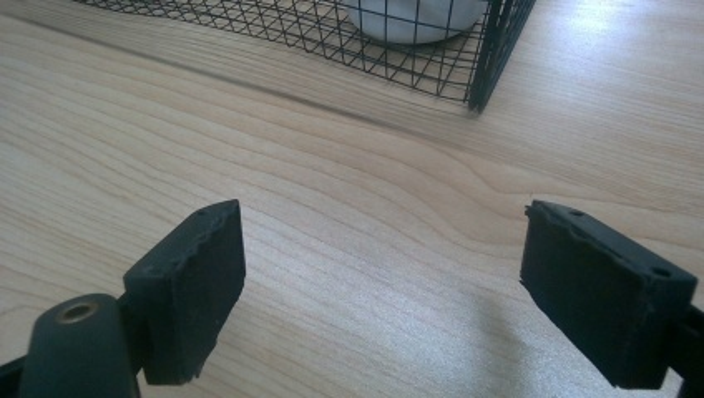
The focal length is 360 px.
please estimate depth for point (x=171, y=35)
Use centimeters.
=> About 23.3 centimeters.
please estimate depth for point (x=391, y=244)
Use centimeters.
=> About 13.3 centimeters.
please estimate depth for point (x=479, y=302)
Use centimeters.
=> About 11.8 centimeters.
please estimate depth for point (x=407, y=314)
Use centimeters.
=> About 11.8 centimeters.
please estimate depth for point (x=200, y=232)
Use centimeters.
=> About 7.6 centimeters.
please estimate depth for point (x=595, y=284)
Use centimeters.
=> About 7.1 centimeters.
